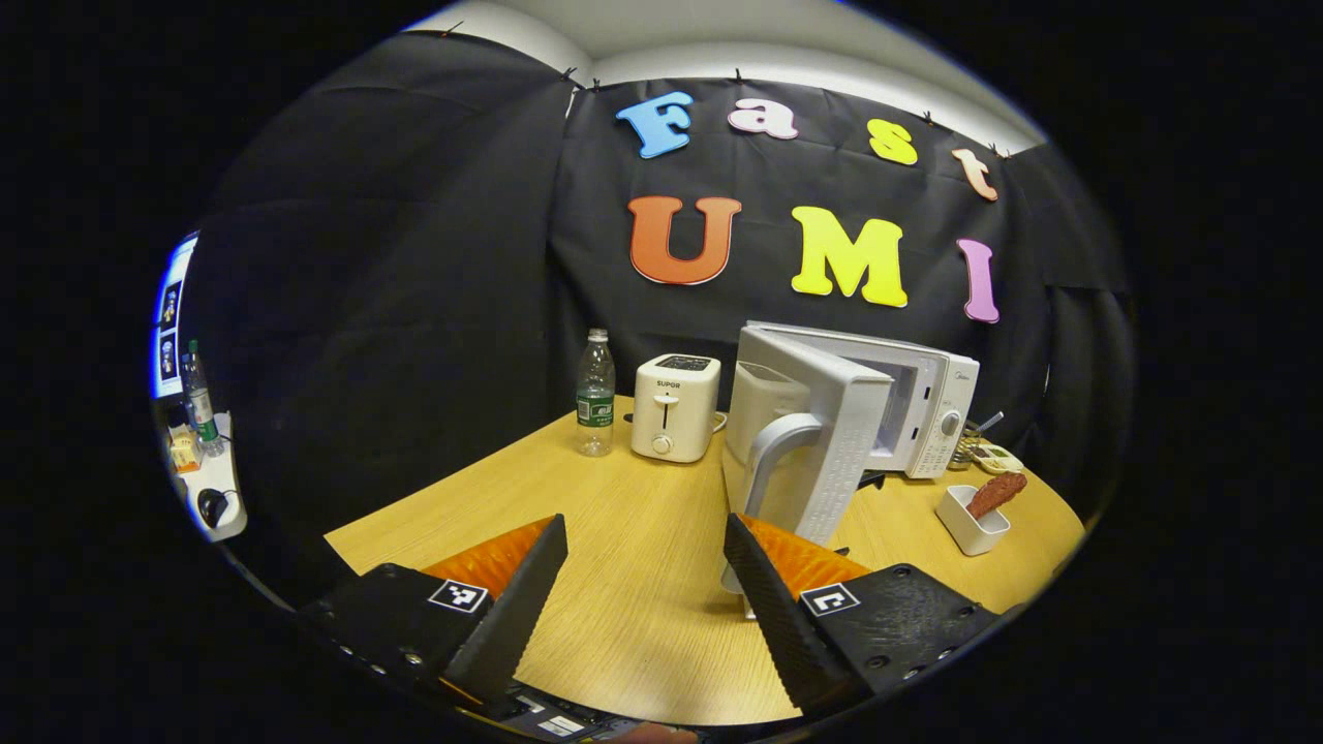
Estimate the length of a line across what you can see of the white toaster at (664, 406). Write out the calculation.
Real size ≈ 12.2 cm
Edge pixels: (635, 403), (715, 412)
Size in pixels = √((715 − 635)² + (412 − 403)²) = 81 px
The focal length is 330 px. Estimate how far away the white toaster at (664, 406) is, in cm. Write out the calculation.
Depth = focal length × real size / size in pixels = 330 × 12.2 / 81 = 49.7 cm
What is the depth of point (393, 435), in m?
0.58
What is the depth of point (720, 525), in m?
0.35
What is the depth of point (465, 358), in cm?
73.7
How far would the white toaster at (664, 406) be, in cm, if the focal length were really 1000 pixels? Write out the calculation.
Depth = focal length × real size / size in pixels = 1000 × 12.2 / 81 = 150.6 cm
